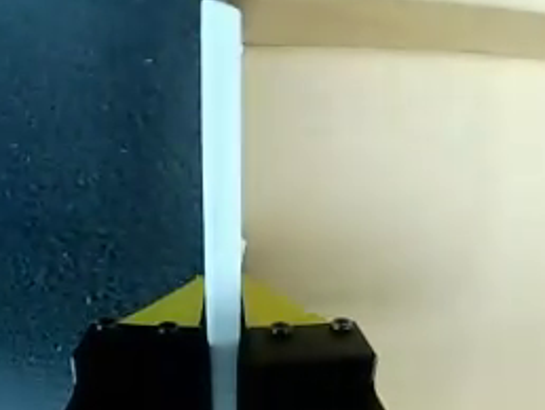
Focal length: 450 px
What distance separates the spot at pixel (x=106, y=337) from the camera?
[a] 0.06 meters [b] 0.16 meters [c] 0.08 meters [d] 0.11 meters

c

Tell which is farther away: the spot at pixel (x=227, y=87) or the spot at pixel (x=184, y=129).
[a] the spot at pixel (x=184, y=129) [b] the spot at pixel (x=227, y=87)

a

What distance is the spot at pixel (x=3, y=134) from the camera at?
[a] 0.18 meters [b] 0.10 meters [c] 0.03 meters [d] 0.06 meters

b

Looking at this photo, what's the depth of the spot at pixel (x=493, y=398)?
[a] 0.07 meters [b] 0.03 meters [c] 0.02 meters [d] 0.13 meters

d

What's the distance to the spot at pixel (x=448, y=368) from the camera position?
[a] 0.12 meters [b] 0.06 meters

a

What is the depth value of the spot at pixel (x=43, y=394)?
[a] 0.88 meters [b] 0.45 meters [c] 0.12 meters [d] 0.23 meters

c

